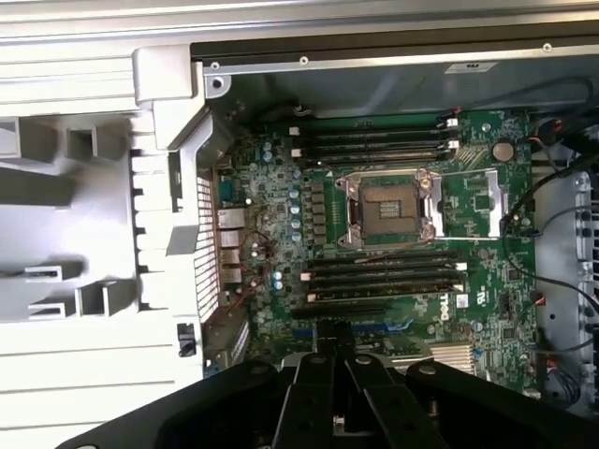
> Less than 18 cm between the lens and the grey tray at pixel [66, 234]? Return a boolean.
false
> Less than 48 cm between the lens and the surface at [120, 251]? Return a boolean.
true
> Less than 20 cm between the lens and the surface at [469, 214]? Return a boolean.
false
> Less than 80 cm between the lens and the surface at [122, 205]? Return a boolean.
true
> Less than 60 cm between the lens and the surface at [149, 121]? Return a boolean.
true
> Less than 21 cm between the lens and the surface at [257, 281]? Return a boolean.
false
